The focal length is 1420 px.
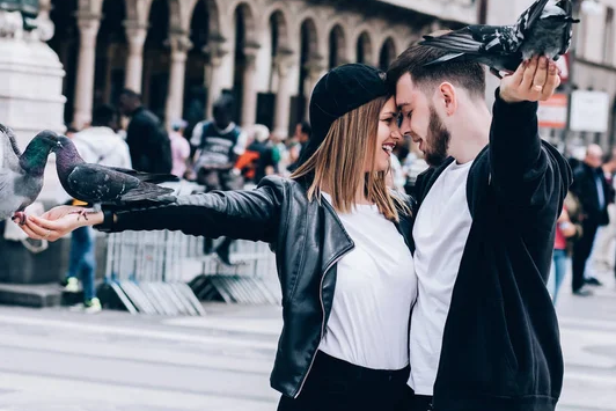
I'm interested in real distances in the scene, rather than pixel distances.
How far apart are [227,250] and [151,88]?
29.5 meters

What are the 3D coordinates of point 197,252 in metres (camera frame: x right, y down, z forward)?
(-1.04, 0.45, 13.32)

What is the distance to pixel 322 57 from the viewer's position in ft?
142

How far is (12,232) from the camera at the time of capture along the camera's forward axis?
1242 centimetres

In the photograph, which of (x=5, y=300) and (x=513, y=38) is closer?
(x=513, y=38)

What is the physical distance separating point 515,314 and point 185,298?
948cm

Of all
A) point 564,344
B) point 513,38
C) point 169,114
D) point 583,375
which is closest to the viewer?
point 513,38

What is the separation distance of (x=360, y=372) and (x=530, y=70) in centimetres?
112

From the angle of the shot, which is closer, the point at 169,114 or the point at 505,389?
the point at 505,389

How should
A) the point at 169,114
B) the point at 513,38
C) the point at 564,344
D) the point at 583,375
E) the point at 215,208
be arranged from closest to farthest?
the point at 513,38 → the point at 215,208 → the point at 583,375 → the point at 564,344 → the point at 169,114

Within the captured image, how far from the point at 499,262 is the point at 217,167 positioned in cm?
1058

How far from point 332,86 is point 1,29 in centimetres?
976

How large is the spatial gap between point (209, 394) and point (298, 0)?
33.5 m

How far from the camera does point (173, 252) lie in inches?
503

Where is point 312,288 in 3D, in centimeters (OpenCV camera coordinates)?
(1, 22, 376)

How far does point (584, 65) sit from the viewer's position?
200 ft

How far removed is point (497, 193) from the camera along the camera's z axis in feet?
10.8

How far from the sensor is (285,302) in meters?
3.77

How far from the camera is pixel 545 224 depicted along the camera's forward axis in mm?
3400

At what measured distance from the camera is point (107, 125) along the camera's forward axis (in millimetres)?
12091

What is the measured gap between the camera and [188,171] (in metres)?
18.6

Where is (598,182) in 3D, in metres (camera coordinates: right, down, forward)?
(3.65, -0.29, 17.87)
